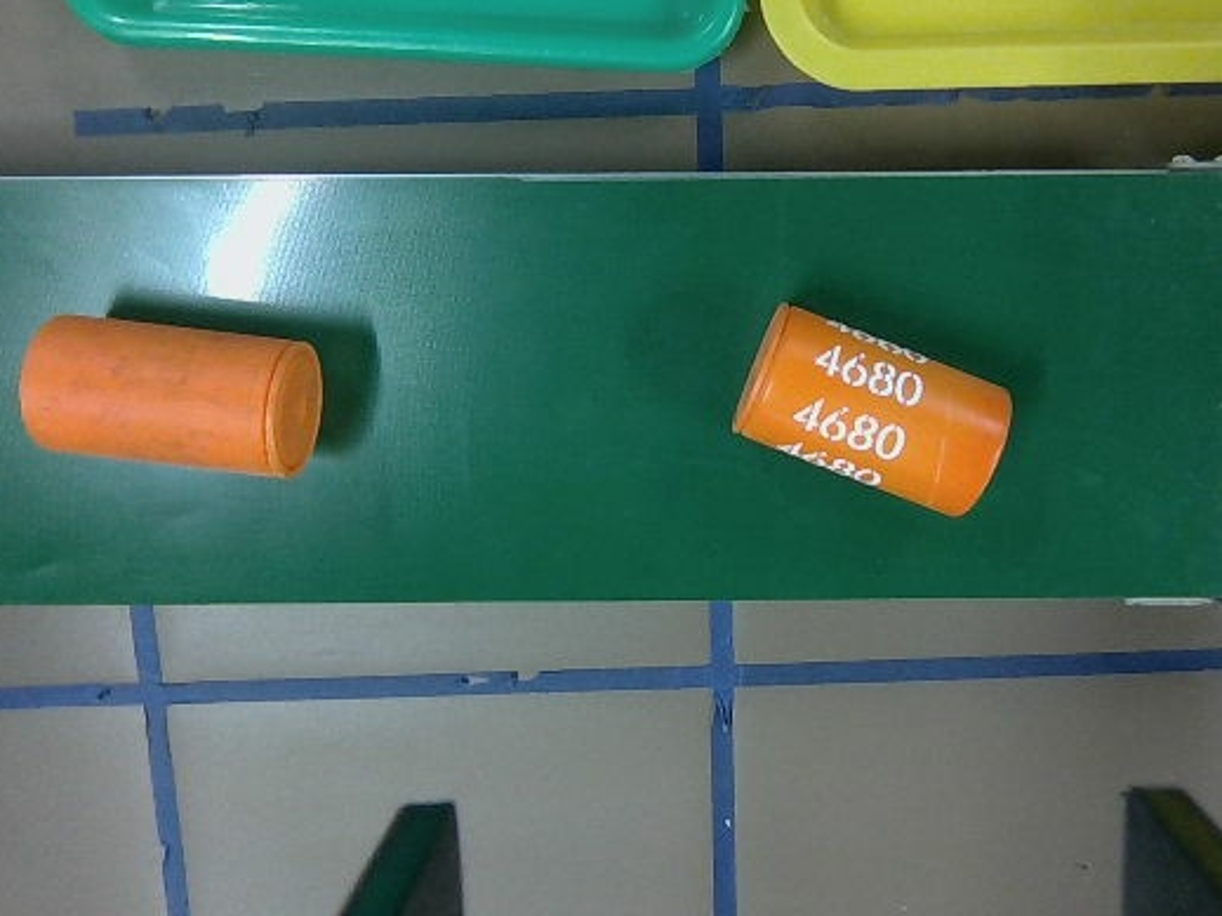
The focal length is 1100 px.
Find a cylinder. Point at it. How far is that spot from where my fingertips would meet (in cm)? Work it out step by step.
Where the fingertips would meet: pixel (784, 820), depth: about 16.0 cm
Cylinder: pixel (853, 403), depth: about 35.1 cm
Forward = object depth - fingertip depth = 35.1 - 16.0 = 19.1 cm
Right of the fingertips: about 3.6 cm
Down from the fingertips: about -6.5 cm
Straight-line distance = sqrt(forward^2 + right^2 + down^2) = sqrt(19.1^2 + 3.6^2 + (-6.5)^2) = 20.5 cm
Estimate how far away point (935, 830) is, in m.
0.482
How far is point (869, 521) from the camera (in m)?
0.385
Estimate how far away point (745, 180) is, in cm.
36.5
